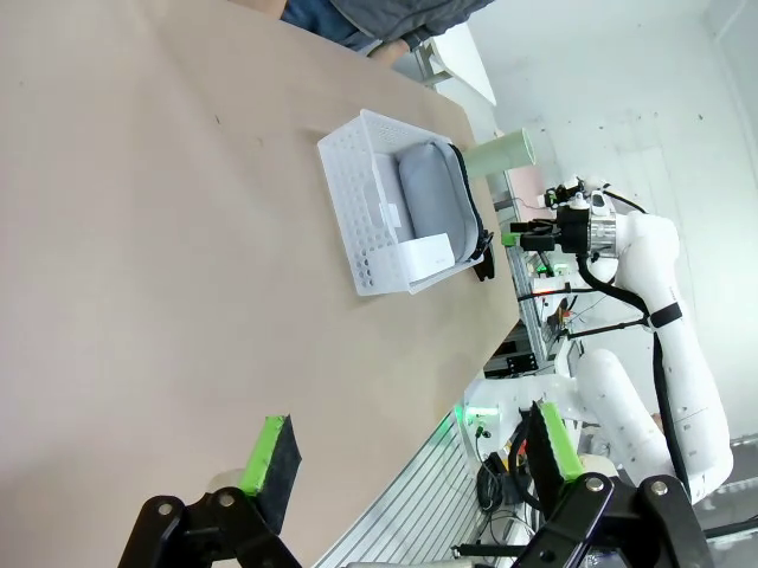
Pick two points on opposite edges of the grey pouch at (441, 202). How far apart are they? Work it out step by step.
Actual span ≈ 18.6 cm
Edge pixels: (420, 145), (462, 260)
Span in pixels = √((462 − 420)² + (260 − 145)²) = 122 px
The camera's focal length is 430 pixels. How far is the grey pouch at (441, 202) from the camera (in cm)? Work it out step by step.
Depth = focal length × actual span / span in pixels = 430 × 18.6 / 122 = 65.6 cm
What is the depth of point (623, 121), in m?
2.39
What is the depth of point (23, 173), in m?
0.20
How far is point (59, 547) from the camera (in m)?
0.18
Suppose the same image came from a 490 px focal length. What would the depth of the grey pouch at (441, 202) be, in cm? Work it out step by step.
Depth = focal length × actual span / span in pixels = 490 × 18.6 / 122 = 74.7 cm
